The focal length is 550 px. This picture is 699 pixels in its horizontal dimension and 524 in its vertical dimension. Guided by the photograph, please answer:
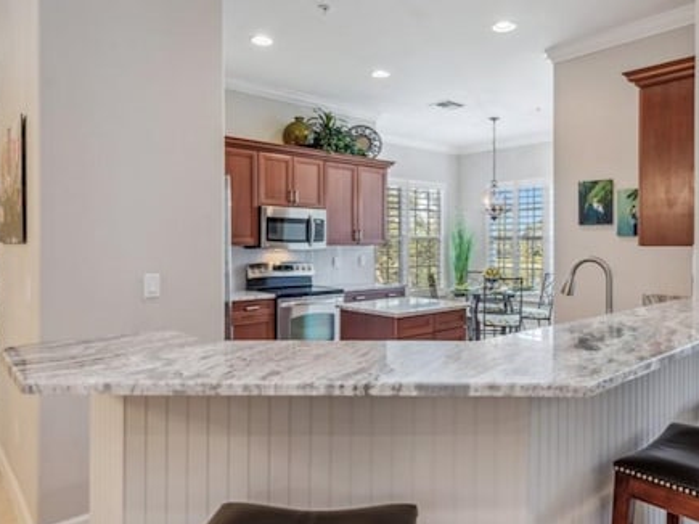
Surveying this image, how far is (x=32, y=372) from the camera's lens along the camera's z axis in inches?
48.6

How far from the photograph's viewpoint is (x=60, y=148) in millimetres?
2506

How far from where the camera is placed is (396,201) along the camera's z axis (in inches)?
311

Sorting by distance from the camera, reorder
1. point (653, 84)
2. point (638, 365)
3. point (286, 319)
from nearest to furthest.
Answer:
point (638, 365)
point (653, 84)
point (286, 319)

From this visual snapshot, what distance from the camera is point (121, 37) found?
8.68 ft

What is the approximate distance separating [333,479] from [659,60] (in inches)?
151

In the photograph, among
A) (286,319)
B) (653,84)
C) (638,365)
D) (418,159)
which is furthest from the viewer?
(418,159)

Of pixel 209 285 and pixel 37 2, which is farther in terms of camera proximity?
pixel 209 285

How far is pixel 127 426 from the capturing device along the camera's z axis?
1.40m

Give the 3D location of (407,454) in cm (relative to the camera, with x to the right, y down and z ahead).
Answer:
(14, 47, 135)

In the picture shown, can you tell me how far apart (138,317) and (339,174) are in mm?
3755

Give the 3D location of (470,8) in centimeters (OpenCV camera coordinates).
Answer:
(82, -172, 367)

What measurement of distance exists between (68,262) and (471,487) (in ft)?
6.52

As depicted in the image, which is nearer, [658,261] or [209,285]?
[209,285]

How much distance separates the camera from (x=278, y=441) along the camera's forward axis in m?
1.39

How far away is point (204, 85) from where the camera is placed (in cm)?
290

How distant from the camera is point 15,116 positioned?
292 cm

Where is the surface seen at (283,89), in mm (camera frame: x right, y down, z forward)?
(-677, -1819, 5889)

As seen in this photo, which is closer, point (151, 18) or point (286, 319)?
point (151, 18)

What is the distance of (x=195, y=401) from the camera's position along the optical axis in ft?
4.56

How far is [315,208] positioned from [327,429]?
462 centimetres

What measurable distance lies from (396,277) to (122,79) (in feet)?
18.4

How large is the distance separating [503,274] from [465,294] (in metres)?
0.97
